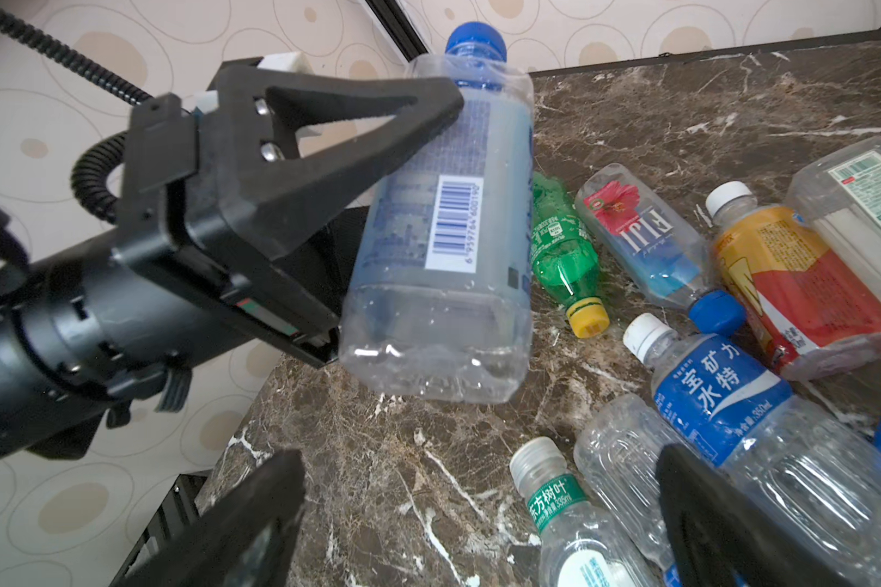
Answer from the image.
For the TCP to aim directly at the white cap located at (733, 188), the required in-plane correction is 0.196m to the right and 0.006m up.
To be level with the green label located at (563, 493), the gripper must still advance 0.088m.
For the fingers to line up with the green bottle, the hand should shift 0.076m to the right.
For a straight-on approach to the green label located at (563, 493), shift the end effector 0.057m to the right and 0.153m down.
Compared with the fingertips, the blue cap located at (719, 316) sits off to the side by 0.162m to the right.
The remaining forward travel before the fingers are even with the blue cap located at (719, 316) is 0.138m.
